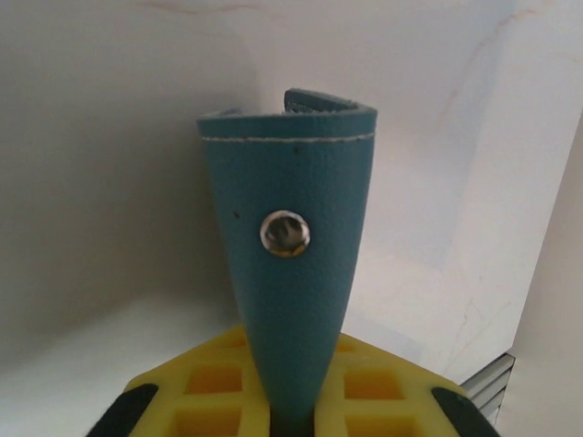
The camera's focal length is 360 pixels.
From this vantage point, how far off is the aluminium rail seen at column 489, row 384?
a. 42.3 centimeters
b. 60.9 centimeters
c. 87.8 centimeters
a
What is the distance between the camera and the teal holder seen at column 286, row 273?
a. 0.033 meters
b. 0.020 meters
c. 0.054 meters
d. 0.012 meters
c
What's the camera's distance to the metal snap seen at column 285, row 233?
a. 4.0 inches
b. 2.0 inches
b
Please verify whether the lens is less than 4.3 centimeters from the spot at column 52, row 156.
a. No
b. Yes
a
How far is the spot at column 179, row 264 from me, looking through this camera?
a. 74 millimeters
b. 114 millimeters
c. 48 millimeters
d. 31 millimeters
b
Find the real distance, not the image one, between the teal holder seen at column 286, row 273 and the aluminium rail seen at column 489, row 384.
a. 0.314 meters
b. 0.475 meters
b
